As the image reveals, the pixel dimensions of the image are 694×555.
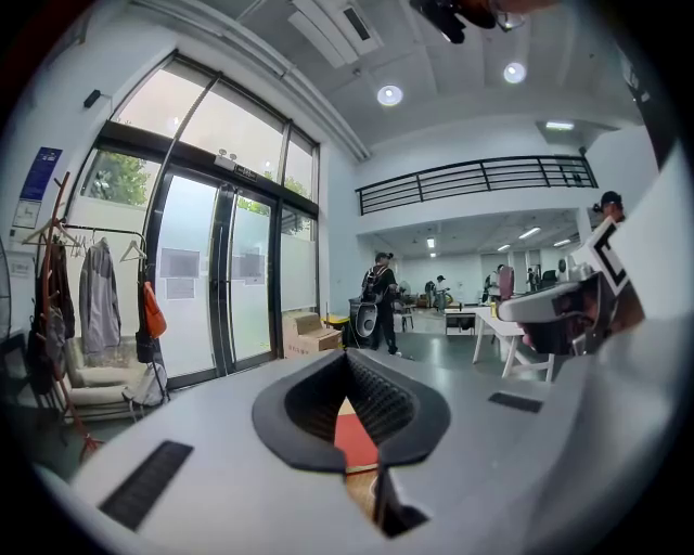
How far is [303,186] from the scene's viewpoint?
2927mm

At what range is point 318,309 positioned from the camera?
298.7 centimetres

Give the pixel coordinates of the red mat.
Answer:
(357,439)

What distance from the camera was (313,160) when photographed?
3.163 meters

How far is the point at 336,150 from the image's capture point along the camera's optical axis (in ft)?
11.041

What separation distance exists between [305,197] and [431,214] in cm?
252.7

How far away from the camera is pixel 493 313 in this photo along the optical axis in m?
1.175

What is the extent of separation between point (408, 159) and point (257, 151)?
3337 millimetres

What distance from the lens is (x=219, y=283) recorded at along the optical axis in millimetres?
1597

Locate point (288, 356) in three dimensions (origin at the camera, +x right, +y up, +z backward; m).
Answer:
(-0.769, -1.167, -2.047)

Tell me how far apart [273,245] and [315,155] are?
2444mm

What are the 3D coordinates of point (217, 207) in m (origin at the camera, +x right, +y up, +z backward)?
(-1.502, 0.763, -1.568)

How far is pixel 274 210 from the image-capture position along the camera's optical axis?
2.284m

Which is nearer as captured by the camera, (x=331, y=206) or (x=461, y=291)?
(x=331, y=206)

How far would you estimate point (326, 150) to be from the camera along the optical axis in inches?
122.04

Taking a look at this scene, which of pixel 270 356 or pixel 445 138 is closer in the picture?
pixel 270 356

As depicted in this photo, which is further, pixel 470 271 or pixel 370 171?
pixel 470 271

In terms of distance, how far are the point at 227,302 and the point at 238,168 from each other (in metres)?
1.710
